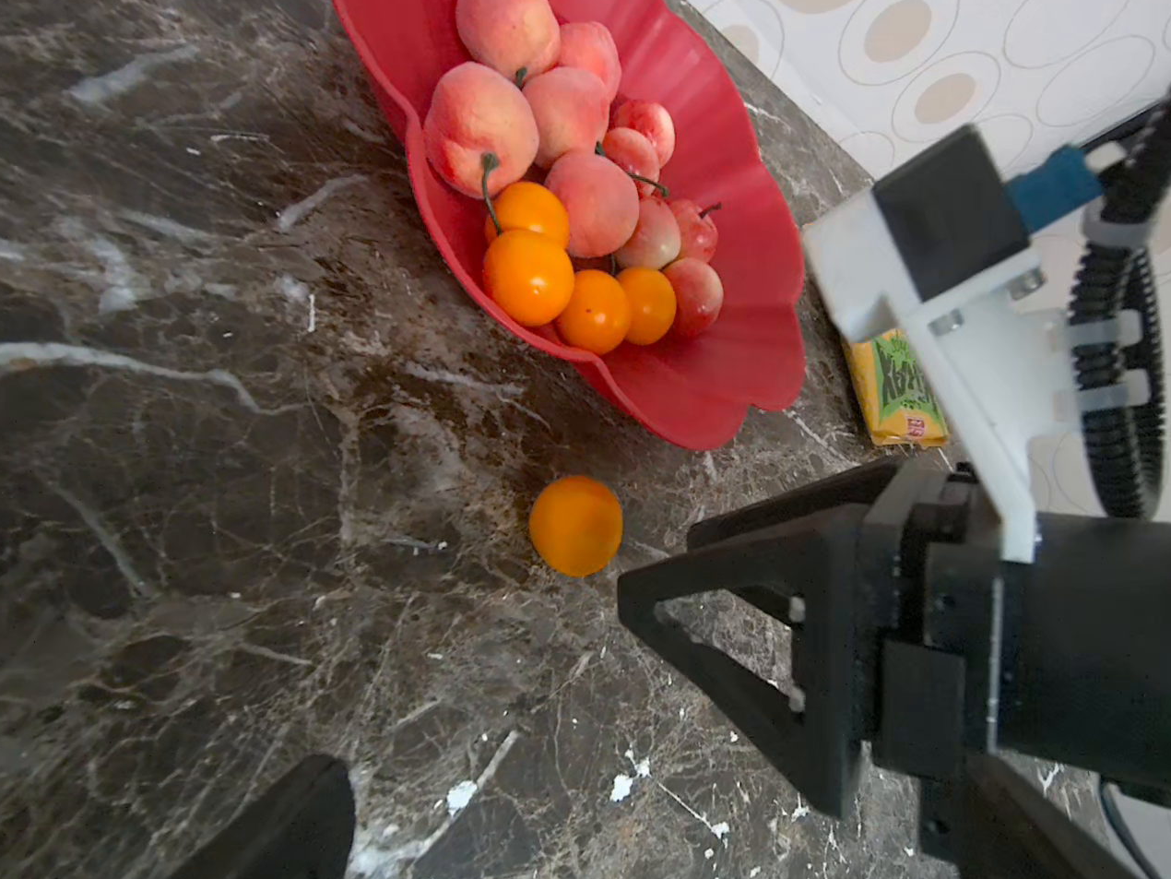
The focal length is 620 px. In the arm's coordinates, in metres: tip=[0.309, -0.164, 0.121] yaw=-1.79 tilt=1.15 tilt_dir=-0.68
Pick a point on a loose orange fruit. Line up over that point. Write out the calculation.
Loose orange fruit: at (575, 523)
Spot straight below the gripper: (354, 793)
Gap right in the picture: about 0.046 m
Gap up in the picture: about 0.076 m
Picture right, in the arm's axes = (cos(yaw), sin(yaw)) = (cos(-1.79), sin(-1.79)) = (-0.217, -0.976)
Picture up, in the arm's axes = (-sin(yaw), cos(yaw)) = (0.976, -0.217)
Move = gap right * picture right + gap up * picture up = 0.046 * (-0.217, -0.976) + 0.076 * (0.976, -0.217) = (0.064, -0.061) m
Target = tip + move = (0.309, -0.164) + (0.064, -0.061) = (0.373, -0.225) m
Length of the move = sqrt(0.064^2 + (-0.061)^2) = 0.088 m
Lined up to begin with (within 0.02 m)? 0.088 >= 0.02, so no
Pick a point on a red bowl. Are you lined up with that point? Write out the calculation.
Red bowl: at (740, 363)
Spot straight below the gripper: (354, 793)
Gap right in the picture: about 0.134 m
Gap up in the picture: about 0.173 m
Picture right, in the arm's axes = (cos(yaw), sin(yaw)) = (cos(-1.79), sin(-1.79)) = (-0.217, -0.976)
Picture up, in the arm's axes = (-sin(yaw), cos(yaw)) = (0.976, -0.217)
Move = gap right * picture right + gap up * picture up = 0.134 * (-0.217, -0.976) + 0.173 * (0.976, -0.217) = (0.140, -0.168) m
Target = tip + move = (0.309, -0.164) + (0.140, -0.168) = (0.449, -0.332) m
Length of the move = sqrt(0.140^2 + (-0.168)^2) = 0.219 m
Lined up (within 0.02 m)? 0.219 >= 0.02, so no
